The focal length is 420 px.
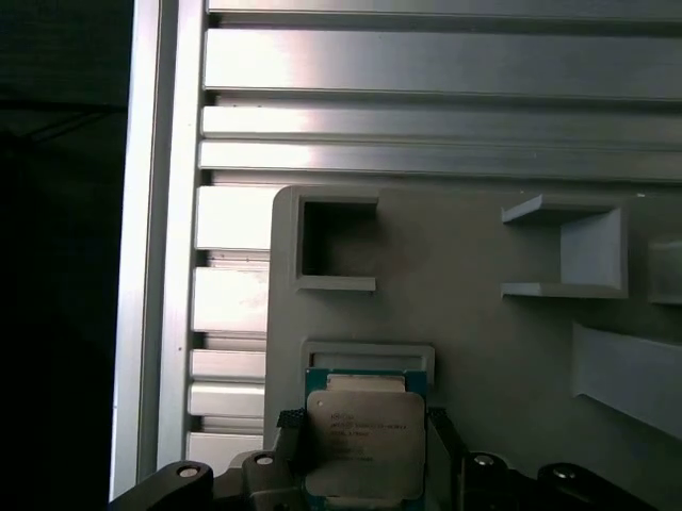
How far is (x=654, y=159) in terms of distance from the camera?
20.3 centimetres

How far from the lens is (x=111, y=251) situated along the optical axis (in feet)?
3.48

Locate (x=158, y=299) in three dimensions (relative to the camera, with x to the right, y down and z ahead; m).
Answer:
(-0.089, 0.020, 0.208)

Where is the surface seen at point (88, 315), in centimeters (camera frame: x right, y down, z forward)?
(-62.9, 14.1, 105.6)

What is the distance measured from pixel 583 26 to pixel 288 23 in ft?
0.48

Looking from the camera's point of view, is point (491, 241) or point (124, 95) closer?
point (491, 241)

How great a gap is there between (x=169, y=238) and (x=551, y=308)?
0.18m

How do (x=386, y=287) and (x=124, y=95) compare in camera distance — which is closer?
(x=386, y=287)

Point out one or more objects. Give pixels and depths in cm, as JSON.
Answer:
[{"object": "grey three-walled bracket", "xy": [575, 250], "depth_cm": 18.3}, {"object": "flat grey plastic fixture plate", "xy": [458, 320], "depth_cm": 19.5}, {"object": "square open-sided grey pocket", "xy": [336, 245], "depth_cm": 19.9}, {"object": "slatted aluminium counter", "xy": [426, 75], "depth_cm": 20.7}]

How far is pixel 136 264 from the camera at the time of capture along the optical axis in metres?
0.21

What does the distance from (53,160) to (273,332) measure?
3.786 ft

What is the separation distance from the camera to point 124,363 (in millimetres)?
205

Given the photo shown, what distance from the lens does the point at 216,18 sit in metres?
0.21

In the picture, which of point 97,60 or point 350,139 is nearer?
point 350,139

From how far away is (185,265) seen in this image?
0.677 feet

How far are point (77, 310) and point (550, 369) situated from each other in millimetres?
1150

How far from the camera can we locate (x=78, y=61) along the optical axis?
3.558 feet

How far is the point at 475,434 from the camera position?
193 millimetres
